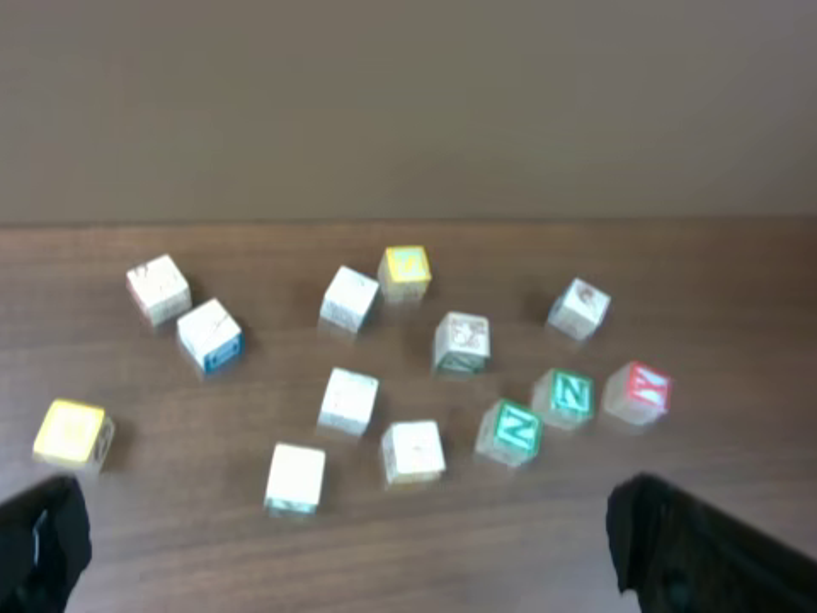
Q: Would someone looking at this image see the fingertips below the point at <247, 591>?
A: no
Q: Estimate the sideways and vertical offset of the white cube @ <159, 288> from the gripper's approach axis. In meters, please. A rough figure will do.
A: 0.13 meters to the left and 0.08 meters down
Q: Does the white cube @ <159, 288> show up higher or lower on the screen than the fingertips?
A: higher
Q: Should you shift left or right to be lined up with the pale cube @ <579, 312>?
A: right
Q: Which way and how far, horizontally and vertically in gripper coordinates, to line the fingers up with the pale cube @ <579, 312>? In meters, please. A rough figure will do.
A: 0.16 meters to the right and 0.11 meters down
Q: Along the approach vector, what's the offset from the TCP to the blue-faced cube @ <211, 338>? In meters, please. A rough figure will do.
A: 0.24 meters
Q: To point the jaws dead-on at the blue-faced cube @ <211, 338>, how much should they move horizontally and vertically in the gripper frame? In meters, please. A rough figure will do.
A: 0.09 meters to the left and 0.10 meters down
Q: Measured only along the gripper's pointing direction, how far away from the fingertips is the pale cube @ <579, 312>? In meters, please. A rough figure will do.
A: 0.29 meters
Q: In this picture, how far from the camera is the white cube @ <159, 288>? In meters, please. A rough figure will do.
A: 0.36 meters
